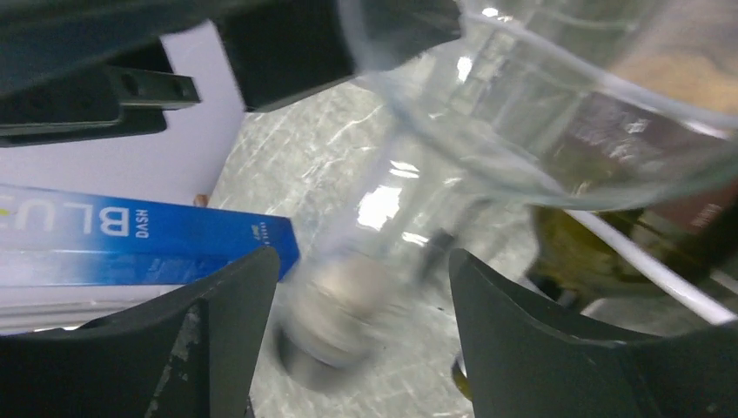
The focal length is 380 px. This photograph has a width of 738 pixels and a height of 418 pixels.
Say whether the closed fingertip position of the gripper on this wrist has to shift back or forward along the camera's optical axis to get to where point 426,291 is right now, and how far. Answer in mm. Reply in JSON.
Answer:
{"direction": "forward", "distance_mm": 135}

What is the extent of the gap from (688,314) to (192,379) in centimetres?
20.4

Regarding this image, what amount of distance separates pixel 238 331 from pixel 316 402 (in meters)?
0.300

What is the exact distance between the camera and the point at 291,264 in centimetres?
41.7

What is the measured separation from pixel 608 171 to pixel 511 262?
11.7cm

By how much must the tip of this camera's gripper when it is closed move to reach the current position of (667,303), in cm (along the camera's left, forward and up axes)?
(-14.4, 2.8, -2.7)

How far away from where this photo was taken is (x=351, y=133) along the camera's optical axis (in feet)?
1.241

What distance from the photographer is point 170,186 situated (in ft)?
2.170

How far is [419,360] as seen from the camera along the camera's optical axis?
28.1cm

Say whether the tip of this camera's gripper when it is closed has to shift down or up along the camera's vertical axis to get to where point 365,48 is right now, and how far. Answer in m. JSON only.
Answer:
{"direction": "up", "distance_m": 0.071}

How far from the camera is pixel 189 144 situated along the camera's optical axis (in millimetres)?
619

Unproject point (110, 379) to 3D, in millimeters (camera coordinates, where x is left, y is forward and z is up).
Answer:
(42, 59, -27)

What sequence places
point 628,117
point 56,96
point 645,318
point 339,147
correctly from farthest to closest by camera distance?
point 339,147 → point 645,318 → point 628,117 → point 56,96

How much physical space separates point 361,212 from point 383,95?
0.109 metres

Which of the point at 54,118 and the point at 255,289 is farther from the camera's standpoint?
the point at 255,289

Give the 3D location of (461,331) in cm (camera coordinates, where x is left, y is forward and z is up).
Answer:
(-2.9, 12.8, -4.2)

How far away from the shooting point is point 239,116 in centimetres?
62.2

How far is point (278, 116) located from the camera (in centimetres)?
50.0

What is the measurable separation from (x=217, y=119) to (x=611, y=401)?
65.0 cm

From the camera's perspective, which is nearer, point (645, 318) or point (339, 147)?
point (645, 318)

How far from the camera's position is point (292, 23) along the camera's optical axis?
12.5 centimetres

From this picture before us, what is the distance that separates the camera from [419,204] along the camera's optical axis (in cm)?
30.0

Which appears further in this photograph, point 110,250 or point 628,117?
point 110,250

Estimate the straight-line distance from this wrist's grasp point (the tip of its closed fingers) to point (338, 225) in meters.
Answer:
0.227

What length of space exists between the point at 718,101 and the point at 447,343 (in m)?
0.205

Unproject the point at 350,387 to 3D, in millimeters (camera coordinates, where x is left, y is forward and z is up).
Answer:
(23, 332, -158)

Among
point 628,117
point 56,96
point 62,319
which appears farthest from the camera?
point 62,319
